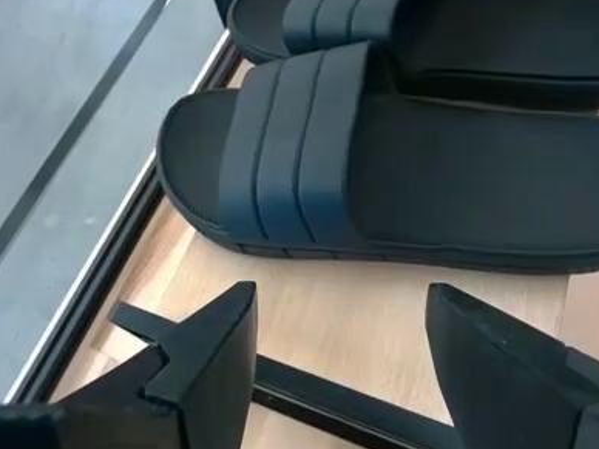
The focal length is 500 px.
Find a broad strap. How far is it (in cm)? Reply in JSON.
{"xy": [284, 210], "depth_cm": 24.9}
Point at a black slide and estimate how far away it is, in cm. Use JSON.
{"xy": [507, 39], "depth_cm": 28.7}
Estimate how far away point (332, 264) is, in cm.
27.4
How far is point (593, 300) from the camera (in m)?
0.371
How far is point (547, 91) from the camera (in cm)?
27.4
